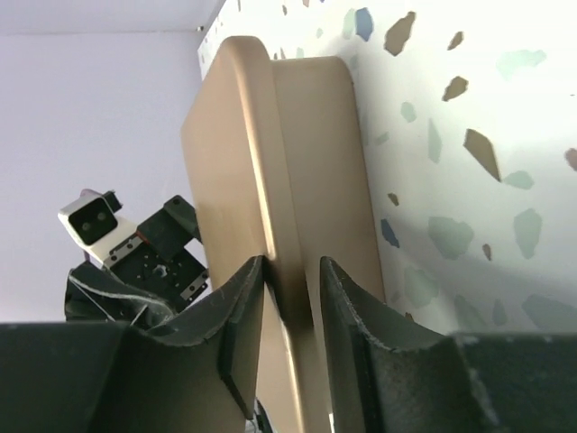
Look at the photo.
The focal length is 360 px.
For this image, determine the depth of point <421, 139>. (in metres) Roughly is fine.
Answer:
Roughly 0.13 metres from the viewpoint.
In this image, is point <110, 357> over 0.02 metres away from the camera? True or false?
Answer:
true
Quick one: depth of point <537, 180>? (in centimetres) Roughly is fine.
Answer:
About 9 centimetres from the camera.
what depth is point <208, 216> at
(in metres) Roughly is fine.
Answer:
0.23 metres or so.
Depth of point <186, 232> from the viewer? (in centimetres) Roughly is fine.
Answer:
Estimated at 40 centimetres.
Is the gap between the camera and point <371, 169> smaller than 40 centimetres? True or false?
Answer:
true
